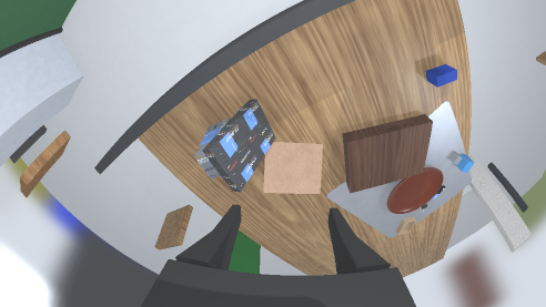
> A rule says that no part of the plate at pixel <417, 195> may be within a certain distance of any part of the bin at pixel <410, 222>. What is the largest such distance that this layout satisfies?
Approx. 0.078 metres
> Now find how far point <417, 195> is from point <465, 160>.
Approx. 0.215 metres
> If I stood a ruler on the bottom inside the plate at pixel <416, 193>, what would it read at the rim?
Approx. 0.020 metres
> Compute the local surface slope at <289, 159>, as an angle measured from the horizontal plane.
Approx. 36°
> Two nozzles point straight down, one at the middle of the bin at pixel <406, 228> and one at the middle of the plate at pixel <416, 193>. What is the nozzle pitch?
Approx. 0.240 metres
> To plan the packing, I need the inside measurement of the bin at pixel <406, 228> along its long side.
Approx. 0.092 metres
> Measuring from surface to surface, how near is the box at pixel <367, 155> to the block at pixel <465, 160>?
Approx. 0.187 metres
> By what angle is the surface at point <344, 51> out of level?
Approx. 0°
